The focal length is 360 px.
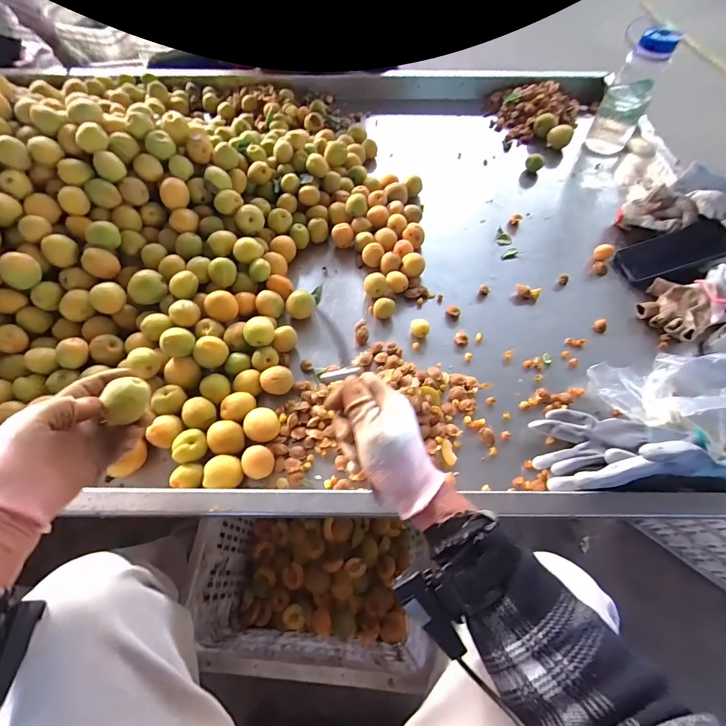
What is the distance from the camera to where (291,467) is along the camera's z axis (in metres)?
0.469

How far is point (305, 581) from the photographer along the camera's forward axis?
0.689m

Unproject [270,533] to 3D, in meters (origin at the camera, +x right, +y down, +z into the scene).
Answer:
(-0.190, 0.350, 0.744)

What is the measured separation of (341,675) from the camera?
1.535ft

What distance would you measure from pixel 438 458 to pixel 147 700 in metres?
0.381

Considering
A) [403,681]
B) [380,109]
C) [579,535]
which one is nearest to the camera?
[403,681]

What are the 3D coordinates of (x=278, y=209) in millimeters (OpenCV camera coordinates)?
(-152, -276, 653)

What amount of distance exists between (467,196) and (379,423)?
0.641 meters

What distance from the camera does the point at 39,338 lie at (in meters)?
0.539

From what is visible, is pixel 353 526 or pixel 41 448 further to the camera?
pixel 353 526

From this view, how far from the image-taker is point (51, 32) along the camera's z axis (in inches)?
49.70

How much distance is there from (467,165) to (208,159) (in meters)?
0.544

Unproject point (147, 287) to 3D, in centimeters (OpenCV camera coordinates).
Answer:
(-32.7, -11.5, 55.1)

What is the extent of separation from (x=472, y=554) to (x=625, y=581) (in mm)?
884

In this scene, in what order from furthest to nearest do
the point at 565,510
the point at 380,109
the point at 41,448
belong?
the point at 380,109 > the point at 565,510 > the point at 41,448

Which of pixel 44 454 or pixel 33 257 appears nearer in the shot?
pixel 44 454

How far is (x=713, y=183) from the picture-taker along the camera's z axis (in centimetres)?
60.2

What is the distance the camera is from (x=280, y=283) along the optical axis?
59.9 centimetres

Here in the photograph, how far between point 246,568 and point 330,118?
3.368ft

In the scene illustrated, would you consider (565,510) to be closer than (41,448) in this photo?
No

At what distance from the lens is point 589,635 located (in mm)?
262

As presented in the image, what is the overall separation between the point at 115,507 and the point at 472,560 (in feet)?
1.253

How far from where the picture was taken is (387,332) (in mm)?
613
